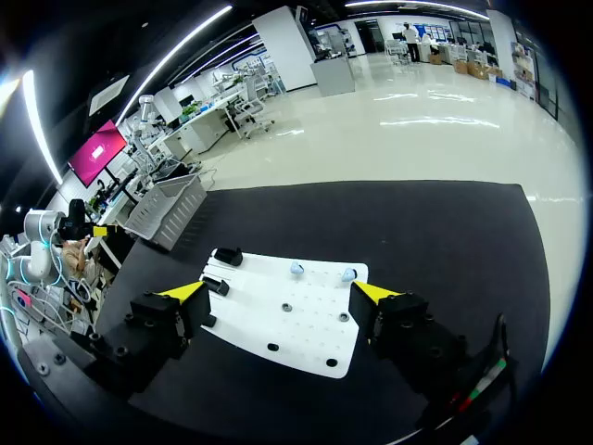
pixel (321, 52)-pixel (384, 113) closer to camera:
Pixel (384, 113)
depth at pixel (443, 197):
0.8 ft
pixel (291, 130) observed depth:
8.9 ft
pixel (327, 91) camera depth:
10.9 ft
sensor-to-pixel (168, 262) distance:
1.4 ft
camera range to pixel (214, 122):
12.4 ft
